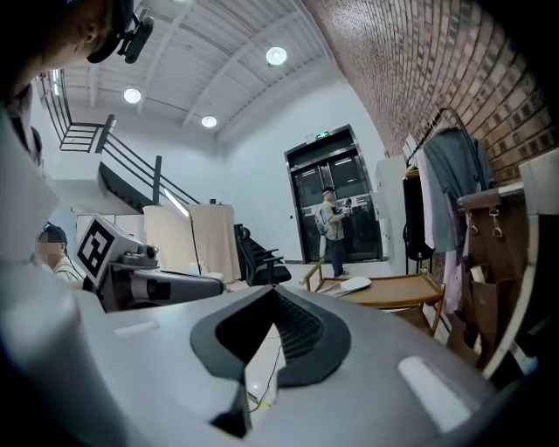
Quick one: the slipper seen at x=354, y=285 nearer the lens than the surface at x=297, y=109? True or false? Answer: true
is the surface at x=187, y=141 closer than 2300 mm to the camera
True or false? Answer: false
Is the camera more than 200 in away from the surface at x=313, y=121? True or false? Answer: false
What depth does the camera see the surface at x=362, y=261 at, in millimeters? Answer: 2728 mm
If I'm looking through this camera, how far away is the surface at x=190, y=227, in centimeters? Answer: 235.4 cm
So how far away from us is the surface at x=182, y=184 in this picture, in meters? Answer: 3.741 m
